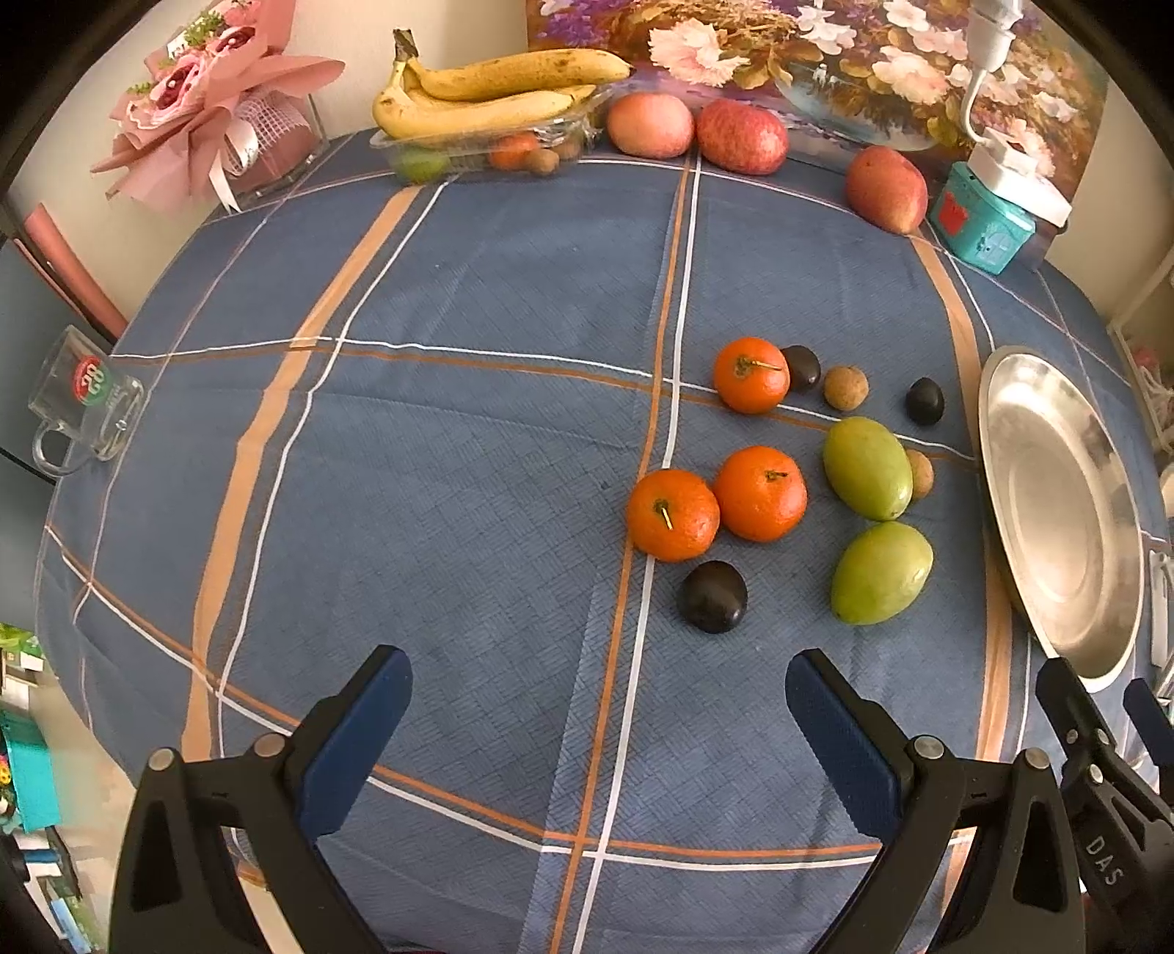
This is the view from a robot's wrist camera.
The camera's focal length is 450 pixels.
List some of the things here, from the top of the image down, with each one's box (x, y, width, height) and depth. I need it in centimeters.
- clear plastic container: [371, 91, 237, 93], 26.2 cm
- green oval fruit: [395, 146, 56, 39], 27.0 cm
- black round fruit: [782, 345, 40, 47], 19.9 cm
- black round fruit: [905, 377, 40, 49], 19.5 cm
- green oval fruit: [823, 417, 90, 104], 16.7 cm
- green oval fruit: [831, 522, 102, 103], 15.1 cm
- black round fruit: [677, 561, 71, 73], 16.5 cm

